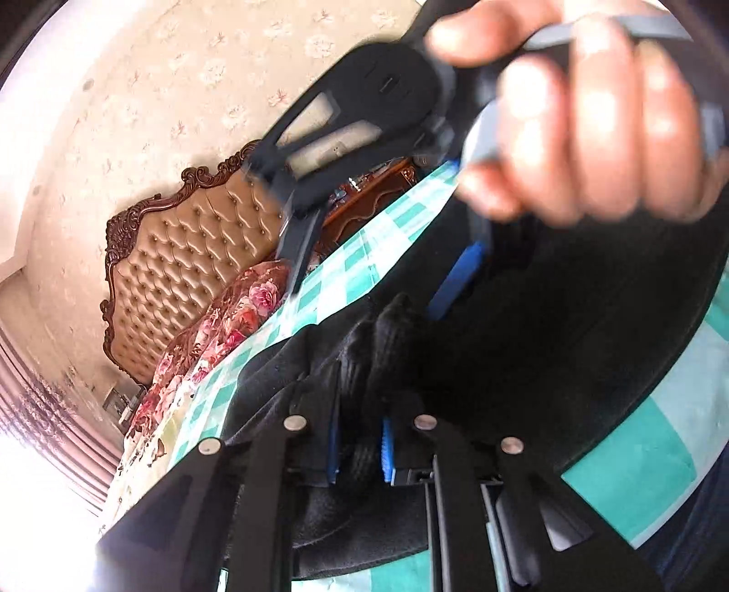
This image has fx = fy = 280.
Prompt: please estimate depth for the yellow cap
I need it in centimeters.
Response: I can't answer that: there isn't a yellow cap in the photo.

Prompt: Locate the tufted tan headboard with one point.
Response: (192,255)

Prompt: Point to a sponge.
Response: This photo doesn't show any sponge.

